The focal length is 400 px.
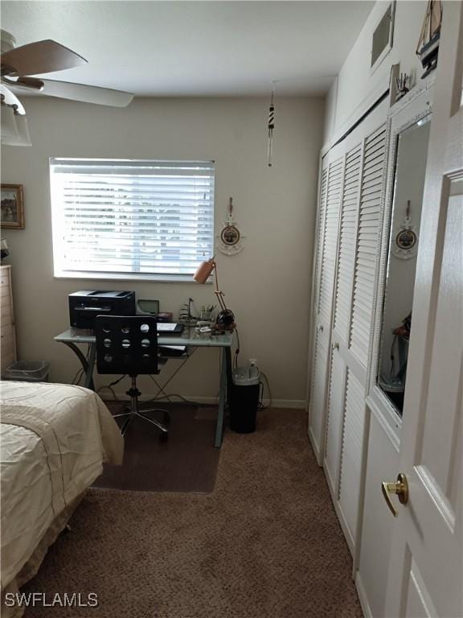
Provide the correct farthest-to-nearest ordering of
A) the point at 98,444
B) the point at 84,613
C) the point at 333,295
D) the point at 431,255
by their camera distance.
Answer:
the point at 333,295 > the point at 98,444 > the point at 84,613 > the point at 431,255

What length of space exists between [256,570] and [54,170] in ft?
10.9

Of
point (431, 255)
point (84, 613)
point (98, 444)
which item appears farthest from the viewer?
point (98, 444)

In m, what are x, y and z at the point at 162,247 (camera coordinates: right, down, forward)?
(-0.60, -0.54, 3.54)

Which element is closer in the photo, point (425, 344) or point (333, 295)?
point (425, 344)

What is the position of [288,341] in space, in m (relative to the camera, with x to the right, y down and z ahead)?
(0.49, 0.28, 3.51)

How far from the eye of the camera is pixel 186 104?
3232 millimetres

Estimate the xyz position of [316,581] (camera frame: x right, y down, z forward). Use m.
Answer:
(0.38, 1.21, 1.79)

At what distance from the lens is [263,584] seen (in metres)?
1.77

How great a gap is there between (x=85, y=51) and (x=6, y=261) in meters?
1.95

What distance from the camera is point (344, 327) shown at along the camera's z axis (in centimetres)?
216

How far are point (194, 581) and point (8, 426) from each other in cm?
105

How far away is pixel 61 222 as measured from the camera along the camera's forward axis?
3.55 m

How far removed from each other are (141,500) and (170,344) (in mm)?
1037

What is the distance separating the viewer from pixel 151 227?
11.5ft

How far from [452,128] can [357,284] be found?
4.00 ft

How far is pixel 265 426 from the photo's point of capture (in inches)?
127

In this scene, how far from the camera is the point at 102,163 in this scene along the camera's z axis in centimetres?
343

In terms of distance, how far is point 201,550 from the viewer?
6.40ft

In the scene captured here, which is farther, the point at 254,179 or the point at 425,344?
the point at 254,179

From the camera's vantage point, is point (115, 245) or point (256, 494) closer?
point (256, 494)

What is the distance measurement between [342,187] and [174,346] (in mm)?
1624

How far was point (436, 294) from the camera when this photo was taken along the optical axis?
30.8 inches
